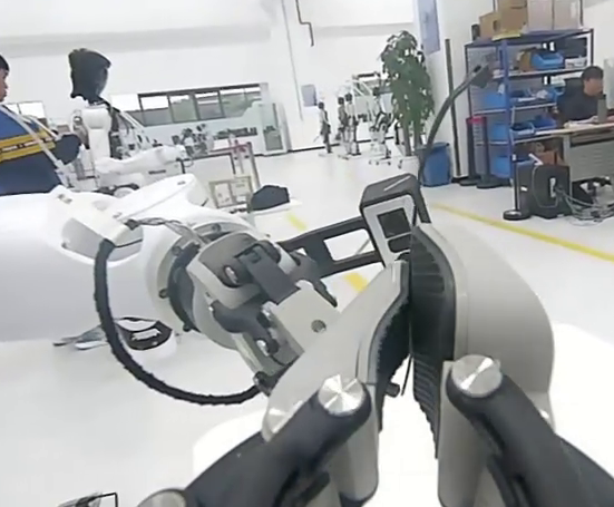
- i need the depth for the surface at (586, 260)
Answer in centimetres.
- Around 281.7 cm.
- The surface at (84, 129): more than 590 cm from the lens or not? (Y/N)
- N.
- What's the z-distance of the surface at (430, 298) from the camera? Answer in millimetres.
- Its depth is about 106 mm.
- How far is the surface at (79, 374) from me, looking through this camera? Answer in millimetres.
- That's 2676 mm.
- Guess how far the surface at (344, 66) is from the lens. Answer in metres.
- About 7.305 m.
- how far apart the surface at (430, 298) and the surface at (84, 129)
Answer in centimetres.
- Best guess: 312.5 cm.
